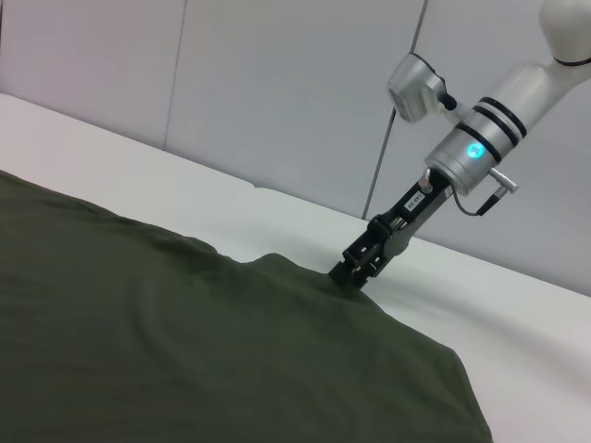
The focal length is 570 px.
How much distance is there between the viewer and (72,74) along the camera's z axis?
3.360 ft

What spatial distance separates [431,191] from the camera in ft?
1.852

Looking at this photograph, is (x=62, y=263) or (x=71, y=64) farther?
(x=71, y=64)

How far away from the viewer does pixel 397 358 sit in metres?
0.509

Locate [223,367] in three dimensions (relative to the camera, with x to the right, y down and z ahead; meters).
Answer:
(-0.055, 0.112, 0.442)

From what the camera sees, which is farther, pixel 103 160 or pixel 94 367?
pixel 103 160

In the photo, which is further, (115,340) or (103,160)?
(103,160)

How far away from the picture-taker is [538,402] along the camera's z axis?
507 millimetres

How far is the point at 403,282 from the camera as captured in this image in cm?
69.4

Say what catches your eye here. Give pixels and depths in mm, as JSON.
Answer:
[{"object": "grey panelled wall", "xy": [279, 90], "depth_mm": 891}]

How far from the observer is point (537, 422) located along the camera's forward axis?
18.78 inches

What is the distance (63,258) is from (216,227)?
214 millimetres

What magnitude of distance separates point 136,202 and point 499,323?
1.517ft

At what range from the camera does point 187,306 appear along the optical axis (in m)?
0.516

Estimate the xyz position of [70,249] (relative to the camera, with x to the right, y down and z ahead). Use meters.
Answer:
(-0.222, 0.028, 0.569)

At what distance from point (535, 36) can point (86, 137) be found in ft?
2.276

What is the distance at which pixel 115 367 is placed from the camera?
41.2 centimetres

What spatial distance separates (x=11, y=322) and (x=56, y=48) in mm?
730
